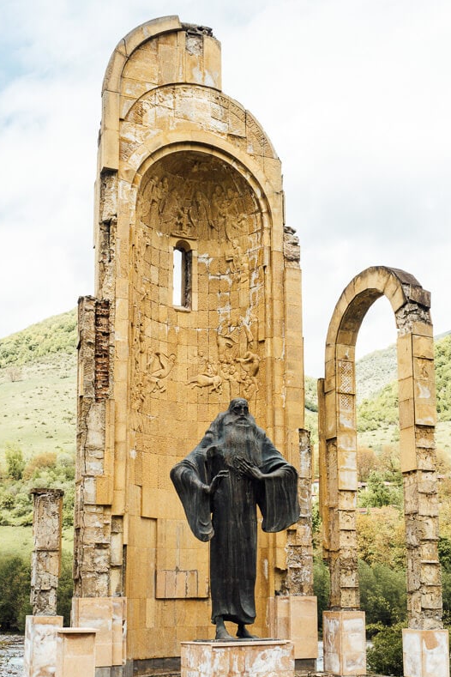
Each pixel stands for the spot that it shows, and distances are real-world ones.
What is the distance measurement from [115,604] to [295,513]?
3.83 meters

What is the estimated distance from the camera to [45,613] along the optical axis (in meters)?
12.9

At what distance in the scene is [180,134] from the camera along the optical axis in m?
16.5

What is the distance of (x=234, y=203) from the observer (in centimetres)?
1752

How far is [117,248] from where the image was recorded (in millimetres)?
15390

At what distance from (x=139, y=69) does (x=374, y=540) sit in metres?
24.3

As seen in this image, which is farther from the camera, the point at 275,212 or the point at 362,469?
the point at 362,469

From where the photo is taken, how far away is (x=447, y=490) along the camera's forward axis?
4378 cm

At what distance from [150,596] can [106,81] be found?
9.23 meters

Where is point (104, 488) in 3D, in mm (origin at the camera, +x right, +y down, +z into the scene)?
(-1944, 2404, 14202)

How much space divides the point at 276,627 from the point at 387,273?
6317mm

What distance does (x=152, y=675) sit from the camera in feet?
48.3

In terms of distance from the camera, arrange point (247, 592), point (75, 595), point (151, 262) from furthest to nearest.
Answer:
point (151, 262), point (75, 595), point (247, 592)

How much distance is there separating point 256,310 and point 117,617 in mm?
6240

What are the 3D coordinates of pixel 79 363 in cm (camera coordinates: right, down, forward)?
(-245, 42, 1487)

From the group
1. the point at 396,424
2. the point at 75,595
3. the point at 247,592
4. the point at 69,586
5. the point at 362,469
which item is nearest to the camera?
the point at 247,592

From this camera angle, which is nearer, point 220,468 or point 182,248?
point 220,468

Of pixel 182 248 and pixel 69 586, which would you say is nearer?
pixel 182 248

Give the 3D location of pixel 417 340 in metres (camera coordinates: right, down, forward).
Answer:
(3.01, 0.03, 13.88)

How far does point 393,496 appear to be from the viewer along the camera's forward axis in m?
43.5

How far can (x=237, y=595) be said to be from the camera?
450 inches

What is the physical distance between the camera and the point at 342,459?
16012mm

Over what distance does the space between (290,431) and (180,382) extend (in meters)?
2.35
